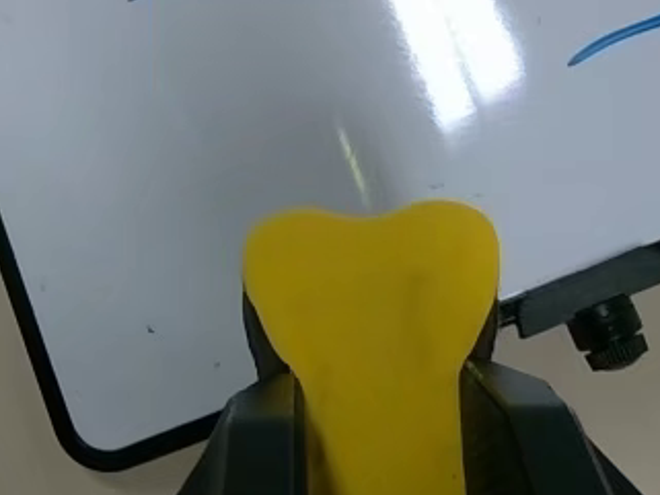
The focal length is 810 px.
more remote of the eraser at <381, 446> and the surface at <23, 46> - the surface at <23, 46>
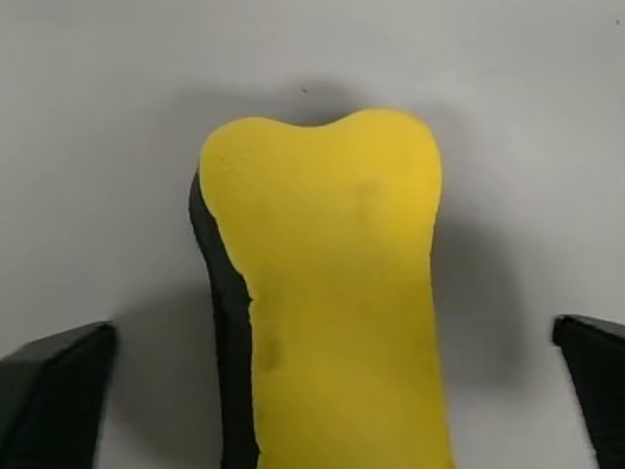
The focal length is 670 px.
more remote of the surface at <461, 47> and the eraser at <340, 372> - the surface at <461, 47>
